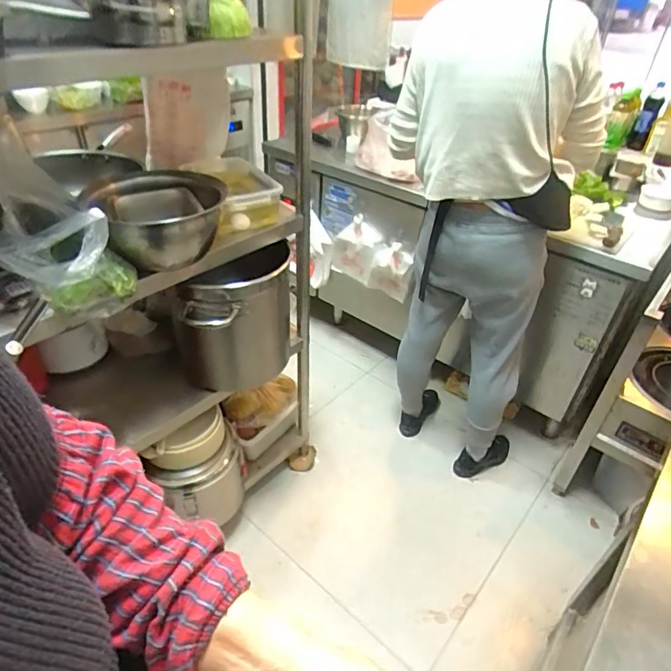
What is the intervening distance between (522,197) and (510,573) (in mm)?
1070

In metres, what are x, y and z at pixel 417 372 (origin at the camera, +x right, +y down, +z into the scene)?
(0.279, 0.124, 1.620)

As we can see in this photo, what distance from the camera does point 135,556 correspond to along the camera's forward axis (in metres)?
0.327

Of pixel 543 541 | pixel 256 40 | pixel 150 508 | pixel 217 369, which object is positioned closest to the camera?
pixel 150 508

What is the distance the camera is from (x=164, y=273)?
3.041 feet

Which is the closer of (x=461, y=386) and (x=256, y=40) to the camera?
(x=256, y=40)

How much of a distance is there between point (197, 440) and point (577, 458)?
49.26 inches

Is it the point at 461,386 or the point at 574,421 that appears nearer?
the point at 574,421

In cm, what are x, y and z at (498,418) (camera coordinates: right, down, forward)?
(52.3, 26.6, 153.4)

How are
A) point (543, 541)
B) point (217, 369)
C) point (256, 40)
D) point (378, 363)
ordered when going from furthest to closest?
1. point (378, 363)
2. point (543, 541)
3. point (217, 369)
4. point (256, 40)

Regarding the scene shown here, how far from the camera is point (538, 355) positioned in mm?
1630

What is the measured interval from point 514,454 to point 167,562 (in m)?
1.667

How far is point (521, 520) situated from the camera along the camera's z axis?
1.560 metres

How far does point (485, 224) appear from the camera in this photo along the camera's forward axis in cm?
119.4

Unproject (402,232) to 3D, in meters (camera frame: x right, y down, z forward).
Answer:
(0.243, -0.375, 1.733)

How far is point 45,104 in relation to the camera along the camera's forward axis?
7.528 ft

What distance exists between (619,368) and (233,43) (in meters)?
1.315

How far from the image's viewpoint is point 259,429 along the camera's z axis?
1.514 metres

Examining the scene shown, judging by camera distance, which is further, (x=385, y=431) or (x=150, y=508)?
(x=385, y=431)

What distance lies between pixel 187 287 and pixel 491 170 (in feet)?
2.352

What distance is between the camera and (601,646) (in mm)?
551

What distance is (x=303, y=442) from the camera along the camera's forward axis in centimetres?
171.4

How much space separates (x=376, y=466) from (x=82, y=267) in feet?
4.410
